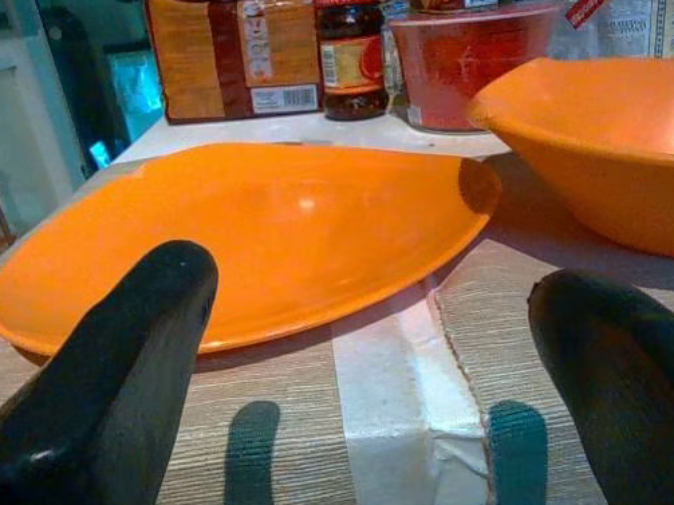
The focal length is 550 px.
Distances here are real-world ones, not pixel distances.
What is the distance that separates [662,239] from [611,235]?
2.4cm

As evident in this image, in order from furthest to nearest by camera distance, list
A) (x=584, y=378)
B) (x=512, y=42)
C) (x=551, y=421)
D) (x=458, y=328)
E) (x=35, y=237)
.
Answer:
(x=512, y=42) > (x=35, y=237) > (x=458, y=328) > (x=551, y=421) > (x=584, y=378)

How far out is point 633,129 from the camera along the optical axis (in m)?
0.294

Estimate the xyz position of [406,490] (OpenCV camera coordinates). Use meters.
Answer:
(0.020, 0.070, 0.163)

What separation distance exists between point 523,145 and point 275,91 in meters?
0.389

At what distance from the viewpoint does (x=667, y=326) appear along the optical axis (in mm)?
74

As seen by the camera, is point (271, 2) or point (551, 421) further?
point (271, 2)

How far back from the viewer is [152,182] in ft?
1.116

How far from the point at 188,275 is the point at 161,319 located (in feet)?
0.047

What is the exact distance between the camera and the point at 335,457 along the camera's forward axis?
6.11 inches

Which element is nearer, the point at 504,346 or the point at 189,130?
the point at 504,346

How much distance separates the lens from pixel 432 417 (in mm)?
158

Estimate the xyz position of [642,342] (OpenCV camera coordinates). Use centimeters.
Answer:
(4.1, 1.2, 7.4)

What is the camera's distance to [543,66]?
1.004ft

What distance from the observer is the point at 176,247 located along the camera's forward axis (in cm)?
9.6

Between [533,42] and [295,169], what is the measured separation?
200 millimetres

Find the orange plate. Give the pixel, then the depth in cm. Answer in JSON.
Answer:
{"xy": [249, 225], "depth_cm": 28.9}

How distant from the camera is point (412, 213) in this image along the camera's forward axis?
0.264m
